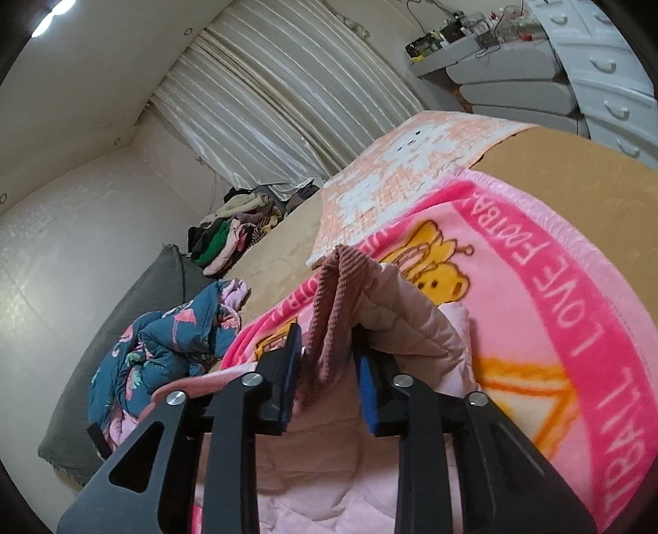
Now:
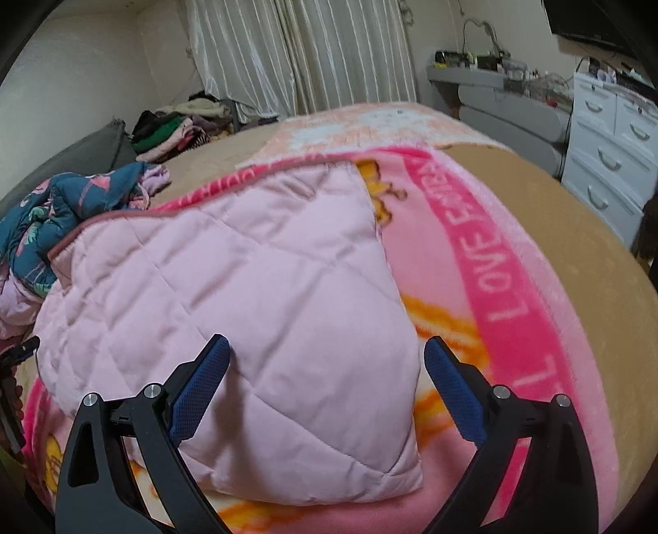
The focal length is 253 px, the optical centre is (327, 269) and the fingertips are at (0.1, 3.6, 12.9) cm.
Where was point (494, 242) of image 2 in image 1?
[562, 269]
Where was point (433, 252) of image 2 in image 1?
[514, 305]
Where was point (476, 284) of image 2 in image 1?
[556, 324]
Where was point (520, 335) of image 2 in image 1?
[600, 358]
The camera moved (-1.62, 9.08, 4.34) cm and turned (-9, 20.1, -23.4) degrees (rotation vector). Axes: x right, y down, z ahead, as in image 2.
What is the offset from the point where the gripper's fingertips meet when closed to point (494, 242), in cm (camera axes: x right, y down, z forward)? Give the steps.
Match in image 1: (562, 269)
Lens distortion: too large to triangulate
Estimated depth ≈ 25.8 cm
Right of the camera ≈ 20.3 cm
Down from the camera ≈ -3.3 cm
Offset = (right, down, depth) - fingertips = (20.3, -3.3, 25.8) - (0.1, 3.6, 12.9) = (20.2, -6.9, 12.9) cm
Is that point where the fingertips would close? no
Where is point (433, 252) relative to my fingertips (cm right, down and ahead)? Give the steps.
Match in image 1: (514, 305)
Lens distortion: too large to triangulate
Estimated depth ≈ 27.2 cm
Right of the camera ≈ 12.2 cm
Down from the camera ≈ -2.0 cm
Offset = (right, down, depth) - fingertips = (12.2, -2.0, 27.2) - (0.1, 3.6, 12.9) = (12.1, -5.6, 14.3) cm
Is that point where the fingertips would close? no
